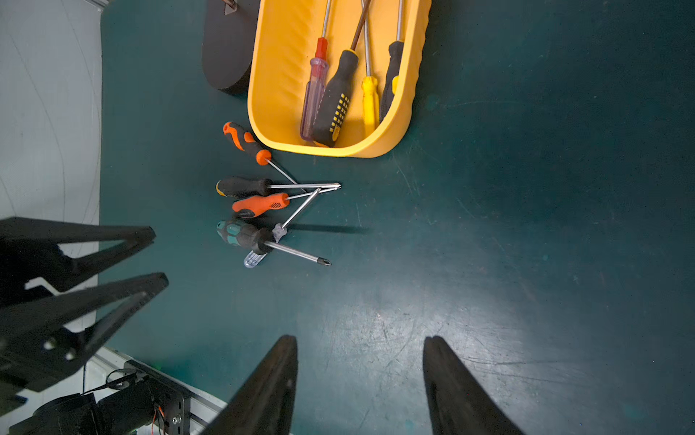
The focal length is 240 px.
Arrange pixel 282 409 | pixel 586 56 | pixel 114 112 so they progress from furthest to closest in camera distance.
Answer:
1. pixel 114 112
2. pixel 586 56
3. pixel 282 409

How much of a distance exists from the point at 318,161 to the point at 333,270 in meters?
0.121

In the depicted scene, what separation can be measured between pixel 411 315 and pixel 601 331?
5.34 inches

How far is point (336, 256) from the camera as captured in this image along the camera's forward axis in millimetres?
274

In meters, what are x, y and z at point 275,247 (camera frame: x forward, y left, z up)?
(0.281, 0.085, -0.036)

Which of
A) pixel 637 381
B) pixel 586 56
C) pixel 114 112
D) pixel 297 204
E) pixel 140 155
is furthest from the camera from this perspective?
pixel 114 112

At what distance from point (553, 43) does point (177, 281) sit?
1.798 ft

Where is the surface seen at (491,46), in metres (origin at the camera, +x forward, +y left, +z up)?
(0.215, -0.126, 0.138)

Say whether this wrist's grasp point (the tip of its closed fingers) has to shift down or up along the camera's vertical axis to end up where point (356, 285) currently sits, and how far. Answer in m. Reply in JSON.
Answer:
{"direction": "down", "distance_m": 0.021}

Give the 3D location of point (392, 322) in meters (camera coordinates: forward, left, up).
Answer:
(0.242, -0.043, -0.101)

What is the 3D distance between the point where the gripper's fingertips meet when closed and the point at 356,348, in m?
0.182

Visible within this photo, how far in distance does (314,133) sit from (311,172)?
0.046 m

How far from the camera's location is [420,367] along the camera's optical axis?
22.8cm

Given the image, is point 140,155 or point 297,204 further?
point 140,155

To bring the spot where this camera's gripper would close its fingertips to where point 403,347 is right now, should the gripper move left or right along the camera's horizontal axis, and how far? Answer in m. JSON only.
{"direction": "right", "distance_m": 0.052}

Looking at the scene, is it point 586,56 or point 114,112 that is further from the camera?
point 114,112

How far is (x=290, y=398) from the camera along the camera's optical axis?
8.8 centimetres

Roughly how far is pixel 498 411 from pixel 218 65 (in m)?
0.449

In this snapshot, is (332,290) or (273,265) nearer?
(332,290)

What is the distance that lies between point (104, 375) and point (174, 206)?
382mm

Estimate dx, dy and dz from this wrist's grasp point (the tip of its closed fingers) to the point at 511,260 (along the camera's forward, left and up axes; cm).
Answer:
(10.6, -13.4, 1.5)

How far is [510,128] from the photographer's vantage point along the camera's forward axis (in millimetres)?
206

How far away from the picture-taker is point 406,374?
9.19 inches

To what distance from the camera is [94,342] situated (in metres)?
0.167

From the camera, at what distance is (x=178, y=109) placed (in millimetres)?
429

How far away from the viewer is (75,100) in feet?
1.748

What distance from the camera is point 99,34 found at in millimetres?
576
